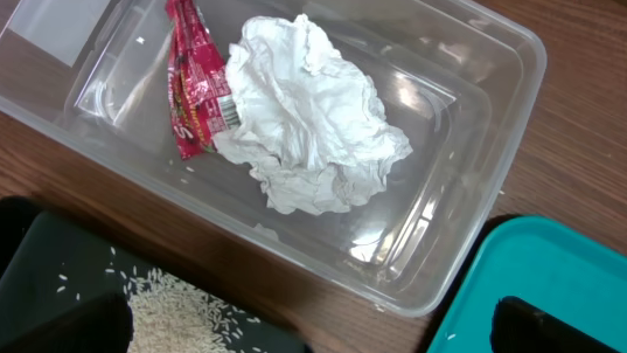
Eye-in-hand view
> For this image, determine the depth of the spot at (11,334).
Its depth is about 0.303 meters.
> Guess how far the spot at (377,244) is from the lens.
About 0.315 meters.
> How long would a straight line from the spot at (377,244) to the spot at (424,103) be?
Approximately 0.127 meters.
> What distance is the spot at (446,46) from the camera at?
Looks like 0.280 meters.
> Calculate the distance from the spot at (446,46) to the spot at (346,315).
Roughly 0.224 meters in a straight line.
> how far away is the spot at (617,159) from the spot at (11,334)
It comes to 0.531 meters.
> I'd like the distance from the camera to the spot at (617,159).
0.330 meters from the camera.
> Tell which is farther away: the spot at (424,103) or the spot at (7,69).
The spot at (424,103) is further away.
